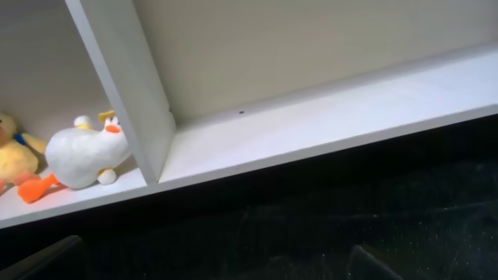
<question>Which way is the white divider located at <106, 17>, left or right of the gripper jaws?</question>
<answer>Left.</answer>
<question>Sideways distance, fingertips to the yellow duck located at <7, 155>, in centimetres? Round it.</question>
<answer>Left: 32 cm.</answer>
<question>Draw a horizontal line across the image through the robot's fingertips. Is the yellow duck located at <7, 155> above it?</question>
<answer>Yes.</answer>
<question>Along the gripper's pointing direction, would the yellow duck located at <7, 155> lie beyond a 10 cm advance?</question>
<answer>Yes.</answer>
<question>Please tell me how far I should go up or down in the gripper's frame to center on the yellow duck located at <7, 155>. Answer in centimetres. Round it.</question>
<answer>Down: 12 cm.</answer>
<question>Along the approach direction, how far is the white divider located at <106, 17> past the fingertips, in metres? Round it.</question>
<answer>Approx. 0.25 m.</answer>
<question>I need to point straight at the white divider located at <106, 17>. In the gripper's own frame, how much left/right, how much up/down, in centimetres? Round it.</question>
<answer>Left: 12 cm, then up: 6 cm.</answer>
